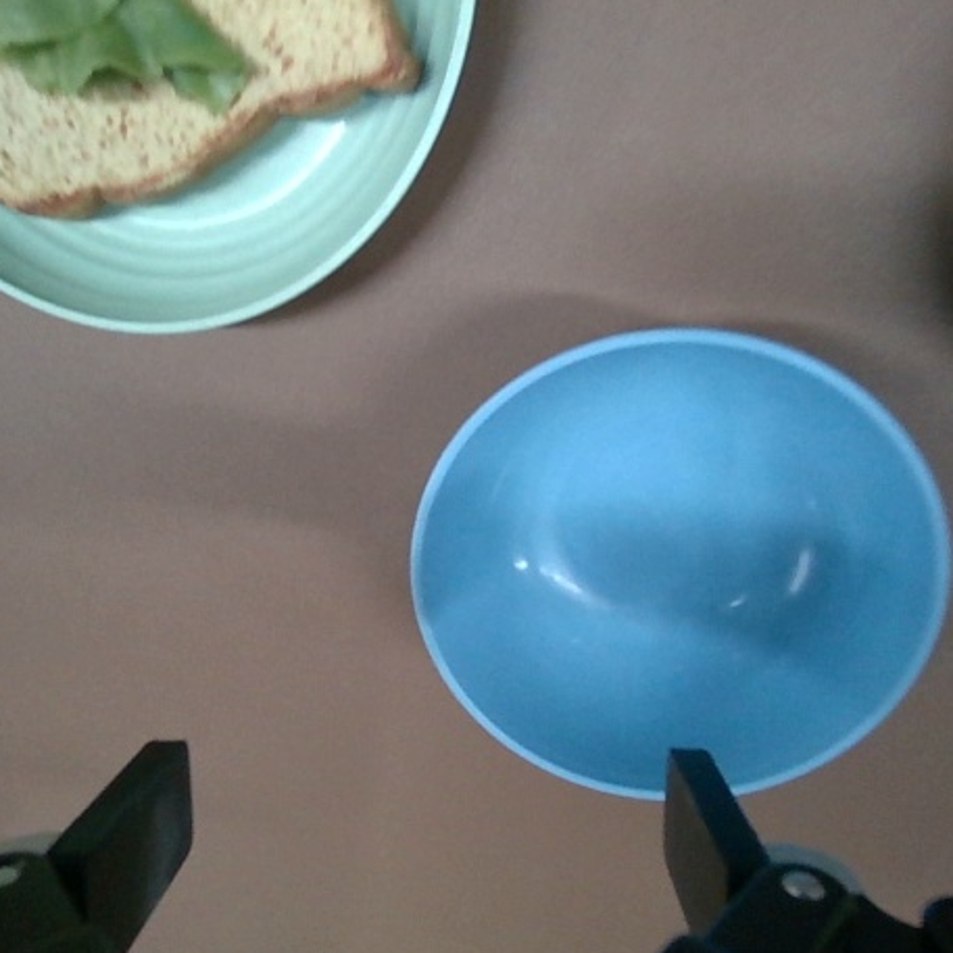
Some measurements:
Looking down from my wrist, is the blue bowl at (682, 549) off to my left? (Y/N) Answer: N.
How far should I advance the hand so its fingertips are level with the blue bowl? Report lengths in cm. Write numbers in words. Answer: Ten centimetres.
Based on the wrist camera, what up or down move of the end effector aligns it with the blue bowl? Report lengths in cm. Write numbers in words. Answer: Up three centimetres.
